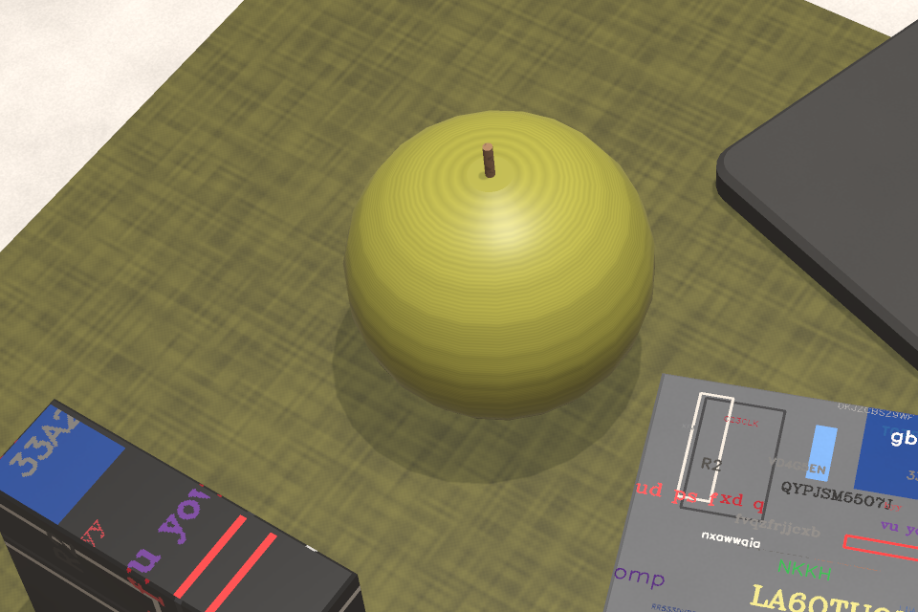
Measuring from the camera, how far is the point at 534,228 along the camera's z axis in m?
0.574

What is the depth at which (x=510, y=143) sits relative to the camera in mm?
588

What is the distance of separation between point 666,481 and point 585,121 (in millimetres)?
181

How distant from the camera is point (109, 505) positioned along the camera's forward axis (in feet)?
1.750

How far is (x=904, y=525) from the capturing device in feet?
1.695

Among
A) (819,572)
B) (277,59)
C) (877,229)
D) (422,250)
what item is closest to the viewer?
(819,572)

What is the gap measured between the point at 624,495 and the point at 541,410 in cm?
3.2

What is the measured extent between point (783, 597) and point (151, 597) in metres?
0.137

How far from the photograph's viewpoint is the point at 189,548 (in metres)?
0.525

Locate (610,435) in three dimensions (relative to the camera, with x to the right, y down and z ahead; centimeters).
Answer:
(3.9, 3.3, 62.1)

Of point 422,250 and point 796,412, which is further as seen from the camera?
point 422,250

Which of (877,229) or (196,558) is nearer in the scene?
(196,558)

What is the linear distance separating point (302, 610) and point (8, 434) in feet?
0.497

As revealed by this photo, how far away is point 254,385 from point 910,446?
189 mm

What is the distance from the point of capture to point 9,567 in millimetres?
611

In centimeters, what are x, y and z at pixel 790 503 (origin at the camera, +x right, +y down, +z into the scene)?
(7.2, 4.3, 52.2)

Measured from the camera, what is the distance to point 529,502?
0.610m

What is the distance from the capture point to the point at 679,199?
2.181 feet

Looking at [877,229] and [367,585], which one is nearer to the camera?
[367,585]

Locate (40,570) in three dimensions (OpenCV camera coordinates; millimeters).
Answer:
(-97, 62, 561)

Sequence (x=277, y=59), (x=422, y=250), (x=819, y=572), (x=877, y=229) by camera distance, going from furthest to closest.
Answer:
(x=277, y=59) > (x=877, y=229) > (x=422, y=250) > (x=819, y=572)

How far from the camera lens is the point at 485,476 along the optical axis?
616 millimetres

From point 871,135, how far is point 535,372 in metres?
0.136
